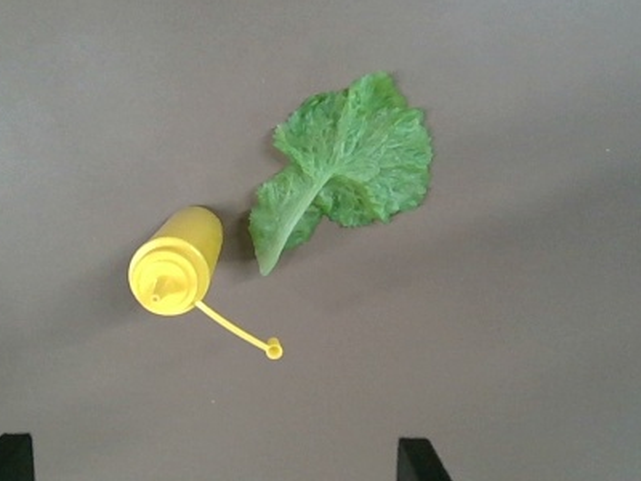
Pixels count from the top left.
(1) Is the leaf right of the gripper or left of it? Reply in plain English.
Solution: I'd say right.
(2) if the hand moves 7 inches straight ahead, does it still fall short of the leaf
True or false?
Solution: True.
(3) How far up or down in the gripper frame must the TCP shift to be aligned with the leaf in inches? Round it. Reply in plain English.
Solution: Just 3 inches up.
